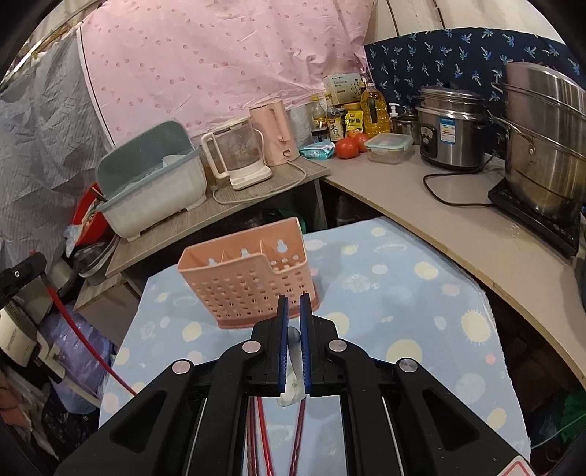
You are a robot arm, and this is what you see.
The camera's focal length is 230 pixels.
At what distance from the camera does the point at x=351, y=145 appear in centimetres? Number only. Answer: 77.1
Figure out whether the point at x=447, y=331 or the point at x=114, y=189 is nearer the camera. Answer: point at x=447, y=331
I'd like the distance from the camera to the point at x=434, y=241. (Unit: centimetres) Number only. Answer: 38.2
